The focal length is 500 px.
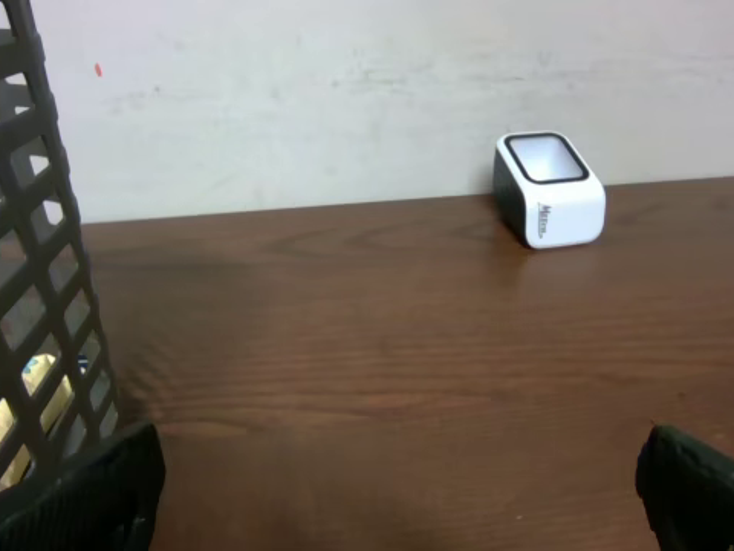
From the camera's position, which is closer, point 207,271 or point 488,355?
point 488,355

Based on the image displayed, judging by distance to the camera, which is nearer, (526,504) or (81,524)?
(81,524)

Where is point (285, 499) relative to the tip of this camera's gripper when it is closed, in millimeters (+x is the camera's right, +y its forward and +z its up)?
(-50, 180, -90)

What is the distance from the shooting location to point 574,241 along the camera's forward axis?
0.491 metres

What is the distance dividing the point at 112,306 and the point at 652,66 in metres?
0.621

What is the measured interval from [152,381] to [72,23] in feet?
1.147

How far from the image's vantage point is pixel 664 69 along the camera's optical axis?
1.819 ft

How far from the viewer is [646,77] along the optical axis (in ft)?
1.825

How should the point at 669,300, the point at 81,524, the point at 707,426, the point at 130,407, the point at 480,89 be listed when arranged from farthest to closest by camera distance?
1. the point at 480,89
2. the point at 669,300
3. the point at 130,407
4. the point at 707,426
5. the point at 81,524

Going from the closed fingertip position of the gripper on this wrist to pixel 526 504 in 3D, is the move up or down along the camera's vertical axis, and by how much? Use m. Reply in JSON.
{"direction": "down", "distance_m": 0.091}

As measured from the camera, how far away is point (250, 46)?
0.499 metres

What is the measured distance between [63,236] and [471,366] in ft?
0.859

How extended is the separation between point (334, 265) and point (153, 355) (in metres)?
0.178

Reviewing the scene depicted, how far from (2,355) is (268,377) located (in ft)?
0.646

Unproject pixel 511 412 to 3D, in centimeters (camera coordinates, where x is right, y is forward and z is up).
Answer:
(9.5, 32.0, -9.0)

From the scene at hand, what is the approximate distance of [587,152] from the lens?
598mm

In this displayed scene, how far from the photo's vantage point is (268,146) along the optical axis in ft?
1.820

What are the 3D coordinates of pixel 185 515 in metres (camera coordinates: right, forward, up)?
(-0.097, 0.271, -0.128)

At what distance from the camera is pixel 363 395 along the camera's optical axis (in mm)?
338

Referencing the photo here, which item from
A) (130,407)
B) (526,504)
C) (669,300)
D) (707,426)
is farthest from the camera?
(669,300)

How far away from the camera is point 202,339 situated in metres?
0.399

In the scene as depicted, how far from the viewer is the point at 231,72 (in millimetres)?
510

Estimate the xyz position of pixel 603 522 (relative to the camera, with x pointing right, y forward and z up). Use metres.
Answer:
(0.124, 0.251, -0.130)

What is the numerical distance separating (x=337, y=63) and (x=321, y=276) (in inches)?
8.88

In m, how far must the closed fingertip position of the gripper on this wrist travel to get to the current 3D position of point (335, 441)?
0.224

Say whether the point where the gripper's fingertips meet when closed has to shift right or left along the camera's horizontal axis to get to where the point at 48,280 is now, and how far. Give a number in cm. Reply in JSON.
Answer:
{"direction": "left", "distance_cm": 13.1}

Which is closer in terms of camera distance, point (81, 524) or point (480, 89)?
point (81, 524)
